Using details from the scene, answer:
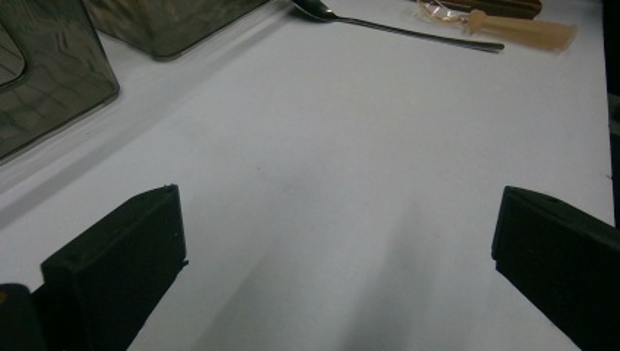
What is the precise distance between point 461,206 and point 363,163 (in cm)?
5.3

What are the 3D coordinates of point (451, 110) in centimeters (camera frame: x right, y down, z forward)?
(9.1, -4.2, 20.3)

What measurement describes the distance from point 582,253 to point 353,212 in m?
0.095

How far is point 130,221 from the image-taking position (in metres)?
0.065

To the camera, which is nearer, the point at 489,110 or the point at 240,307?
the point at 240,307

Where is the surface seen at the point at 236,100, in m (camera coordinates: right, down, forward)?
(-0.044, -0.045, 0.189)

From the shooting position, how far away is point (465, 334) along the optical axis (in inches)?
4.75

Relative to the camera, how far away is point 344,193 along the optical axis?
0.155 metres

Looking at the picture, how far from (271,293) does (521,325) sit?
0.327ft

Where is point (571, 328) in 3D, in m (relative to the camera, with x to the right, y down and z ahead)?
(0.052, 0.030, 0.063)

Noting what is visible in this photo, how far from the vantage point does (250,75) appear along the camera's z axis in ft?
0.671

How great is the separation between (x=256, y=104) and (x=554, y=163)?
17.7cm

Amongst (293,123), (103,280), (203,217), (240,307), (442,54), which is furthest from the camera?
(442,54)

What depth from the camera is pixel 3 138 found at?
141 millimetres

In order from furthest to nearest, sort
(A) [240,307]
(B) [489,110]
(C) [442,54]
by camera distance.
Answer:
1. (C) [442,54]
2. (B) [489,110]
3. (A) [240,307]

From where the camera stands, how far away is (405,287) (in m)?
0.130

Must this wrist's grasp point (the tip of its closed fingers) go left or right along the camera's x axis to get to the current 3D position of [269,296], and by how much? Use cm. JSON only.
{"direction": "left", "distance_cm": 2.5}

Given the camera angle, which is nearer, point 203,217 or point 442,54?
point 203,217

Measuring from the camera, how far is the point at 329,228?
0.143 metres

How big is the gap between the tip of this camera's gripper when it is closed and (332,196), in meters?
0.040

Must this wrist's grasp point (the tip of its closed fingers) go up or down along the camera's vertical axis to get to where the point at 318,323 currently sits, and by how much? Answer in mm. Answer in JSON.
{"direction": "down", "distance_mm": 48}

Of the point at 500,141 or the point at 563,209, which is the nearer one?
the point at 563,209

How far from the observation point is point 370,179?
0.533 feet

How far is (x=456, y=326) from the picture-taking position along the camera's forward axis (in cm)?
12.2

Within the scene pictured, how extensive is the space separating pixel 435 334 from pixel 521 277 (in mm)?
59

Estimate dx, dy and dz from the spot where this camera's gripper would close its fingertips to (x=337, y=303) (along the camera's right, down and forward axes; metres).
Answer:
(0.001, 0.042, 0.010)

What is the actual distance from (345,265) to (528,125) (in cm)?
15.9
